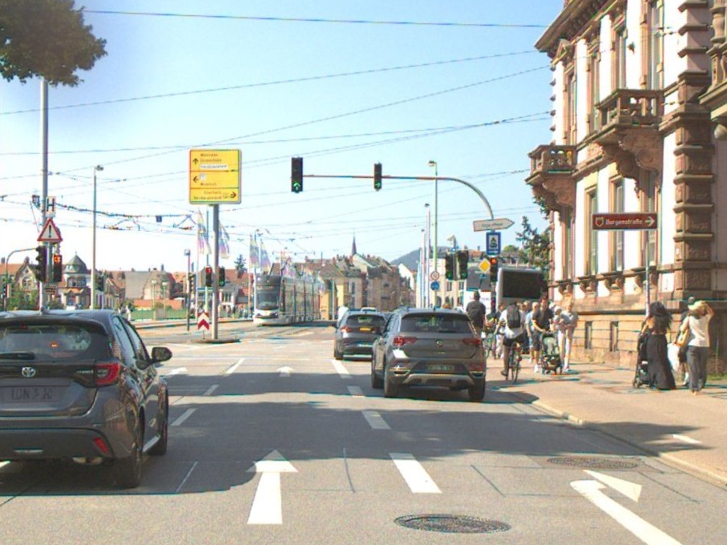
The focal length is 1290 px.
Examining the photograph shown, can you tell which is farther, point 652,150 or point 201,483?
point 652,150

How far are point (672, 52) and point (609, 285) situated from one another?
7.44 metres

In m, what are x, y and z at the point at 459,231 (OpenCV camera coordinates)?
(3.26, -1.35, 44.47)

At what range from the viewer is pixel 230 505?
9678 mm

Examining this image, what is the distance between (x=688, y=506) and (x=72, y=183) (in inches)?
1283

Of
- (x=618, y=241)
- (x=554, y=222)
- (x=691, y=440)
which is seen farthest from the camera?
(x=554, y=222)

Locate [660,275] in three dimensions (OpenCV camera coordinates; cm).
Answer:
(702, 7, 3103)

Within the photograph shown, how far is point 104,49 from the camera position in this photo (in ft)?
88.6

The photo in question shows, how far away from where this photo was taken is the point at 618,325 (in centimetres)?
3543

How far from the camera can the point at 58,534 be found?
846 centimetres

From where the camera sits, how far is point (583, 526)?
927 cm

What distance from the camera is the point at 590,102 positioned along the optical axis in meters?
39.1

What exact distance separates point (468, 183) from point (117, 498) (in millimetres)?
35148

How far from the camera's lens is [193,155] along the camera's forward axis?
57.0 m

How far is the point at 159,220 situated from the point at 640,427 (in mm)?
45836

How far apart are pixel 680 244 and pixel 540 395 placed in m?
7.64

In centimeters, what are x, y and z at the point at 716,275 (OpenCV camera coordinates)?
(783, 6, 2925)

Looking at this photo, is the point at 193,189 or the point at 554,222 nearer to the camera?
the point at 554,222

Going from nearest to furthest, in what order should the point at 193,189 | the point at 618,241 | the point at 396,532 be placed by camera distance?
the point at 396,532 → the point at 618,241 → the point at 193,189

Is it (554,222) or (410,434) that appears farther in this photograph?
(554,222)

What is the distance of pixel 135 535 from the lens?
8476 mm

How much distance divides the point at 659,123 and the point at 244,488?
72.9 ft

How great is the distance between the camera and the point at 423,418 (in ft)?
59.8
